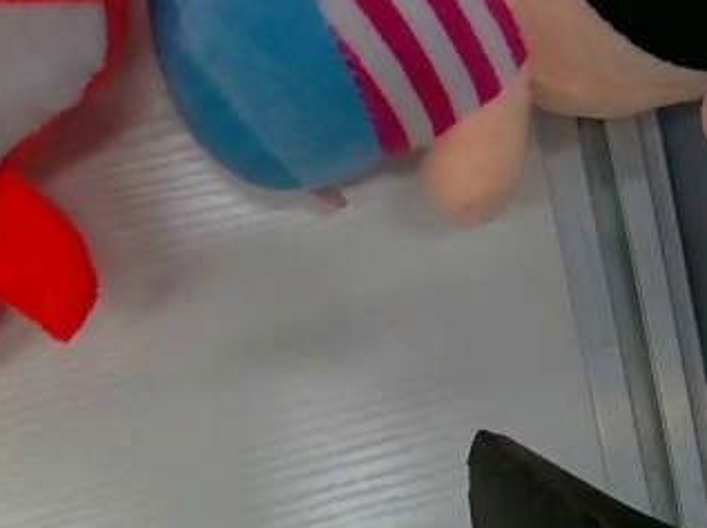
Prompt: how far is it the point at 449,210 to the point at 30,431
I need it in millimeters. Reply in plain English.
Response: My estimate is 142 mm.

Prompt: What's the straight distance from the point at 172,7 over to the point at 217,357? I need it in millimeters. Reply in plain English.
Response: I'd say 109 mm.

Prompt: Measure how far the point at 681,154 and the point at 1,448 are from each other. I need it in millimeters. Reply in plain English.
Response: Somewhere around 225 mm.

